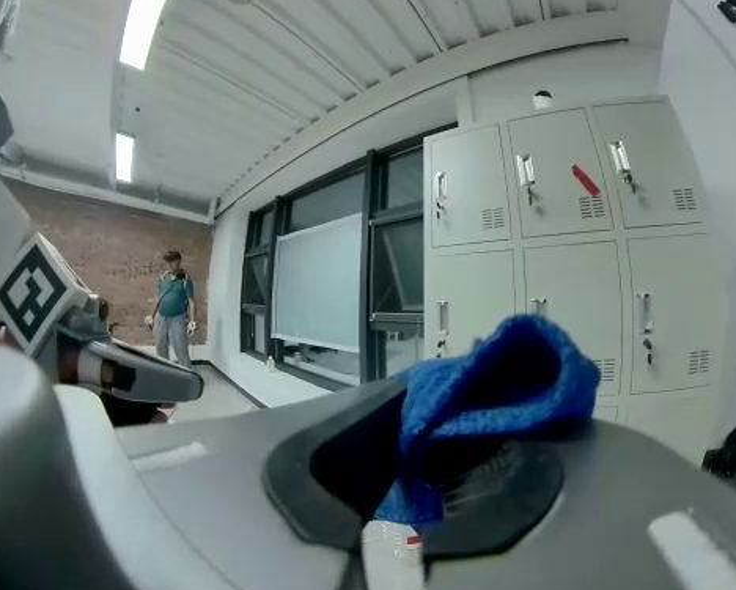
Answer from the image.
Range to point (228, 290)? 337.8 cm
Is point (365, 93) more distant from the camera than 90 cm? Yes
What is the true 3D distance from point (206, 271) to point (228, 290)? 106.2 cm
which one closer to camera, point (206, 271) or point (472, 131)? Point (472, 131)
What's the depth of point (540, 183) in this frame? 51.8 cm
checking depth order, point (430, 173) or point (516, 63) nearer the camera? Point (430, 173)
